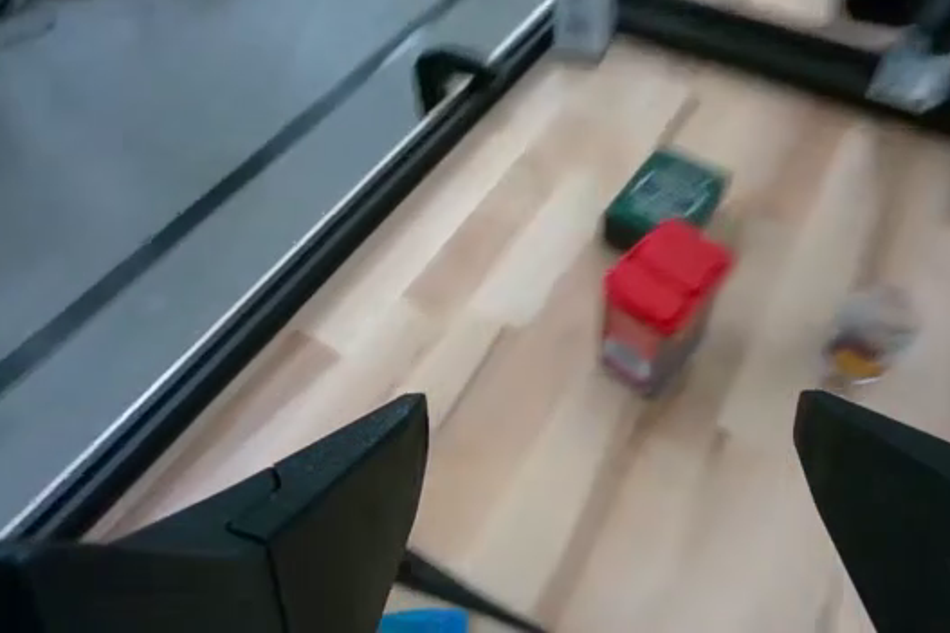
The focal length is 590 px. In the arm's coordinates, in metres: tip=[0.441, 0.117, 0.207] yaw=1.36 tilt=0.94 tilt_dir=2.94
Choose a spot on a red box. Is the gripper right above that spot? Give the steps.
Red box: pixel (660, 300)
Where the gripper would land: (586, 597)
Offset right in the picture ≈ 0.038 m
Offset up in the picture ≈ 0.124 m
Picture right, in the arm's axes = (cos(yaw), sin(yaw)) = (cos(1.36), sin(1.36)) = (0.209, 0.978)
Picture up, in the arm's axes = (-sin(yaw), cos(yaw)) = (-0.978, 0.209)
Move = offset right × picture right + offset up × picture up = 0.038 × (0.209, 0.978) + 0.124 × (-0.978, 0.209) = (-0.113, 0.063) m
Target = tip + move = (0.441, 0.117) + (-0.113, 0.063) = (0.328, 0.180) m
Length of the move = √((-0.113)² + 0.063²) = 0.129 m
Lined up (within 0.02 m)? 0.129 ≥ 0.02, so no
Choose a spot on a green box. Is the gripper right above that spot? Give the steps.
Green box: pixel (666, 190)
Where the gripper would land: (586, 597)
Offset right in the picture ≈ 0.060 m
Offset up in the picture ≈ 0.251 m
Picture right, in the arm's axes = (cos(yaw), sin(yaw)) = (cos(1.36), sin(1.36)) = (0.209, 0.978)
Picture up, in the arm's axes = (-sin(yaw), cos(yaw)) = (-0.978, 0.209)
Move = offset right × picture right + offset up × picture up = 0.060 × (0.209, 0.978) + 0.251 × (-0.978, 0.209) = (-0.233, 0.111) m
Target = tip + move = (0.441, 0.117) + (-0.233, 0.111) = (0.208, 0.228) m
Length of the move = √((-0.233)² + 0.111²) = 0.258 m
Lined up (within 0.02 m)? 0.258 ≥ 0.02, so no
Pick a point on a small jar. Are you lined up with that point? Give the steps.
Small jar: pixel (866, 336)
Where the gripper would land: (586, 597)
Offset right in the picture ≈ 0.156 m
Offset up in the picture ≈ 0.124 m
Picture right, in the arm's axes = (cos(yaw), sin(yaw)) = (cos(1.36), sin(1.36)) = (0.209, 0.978)
Picture up, in the arm's axes = (-sin(yaw), cos(yaw)) = (-0.978, 0.209)
Move = offset right × picture right + offset up × picture up = 0.156 × (0.209, 0.978) + 0.124 × (-0.978, 0.209) = (-0.089, 0.178) m
Target = tip + move = (0.441, 0.117) + (-0.089, 0.178) = (0.352, 0.295) m
Length of the move = √((-0.089)² + 0.178²) = 0.199 m
Lined up (within 0.02 m)? 0.199 ≥ 0.02, so no
